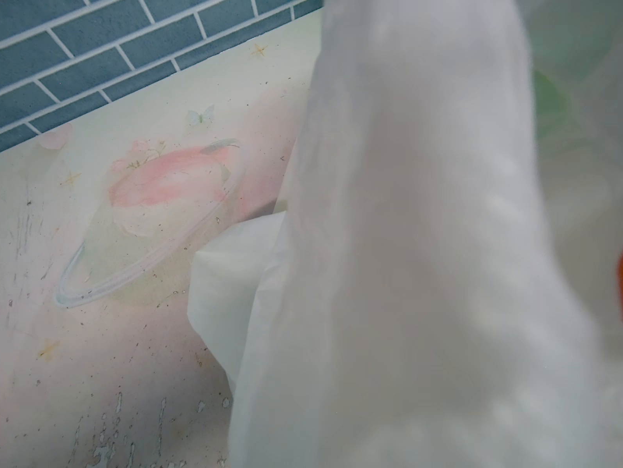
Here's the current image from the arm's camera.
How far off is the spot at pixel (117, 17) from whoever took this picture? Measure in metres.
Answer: Roughly 0.379 metres from the viewpoint.
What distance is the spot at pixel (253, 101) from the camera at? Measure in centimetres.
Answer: The camera is 39.0 centimetres from the spot at pixel (253, 101).
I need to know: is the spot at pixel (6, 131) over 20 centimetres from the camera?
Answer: Yes.
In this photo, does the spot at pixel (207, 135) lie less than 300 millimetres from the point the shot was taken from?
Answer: No.
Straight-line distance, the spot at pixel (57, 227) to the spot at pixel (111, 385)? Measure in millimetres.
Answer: Estimated: 212 millimetres.
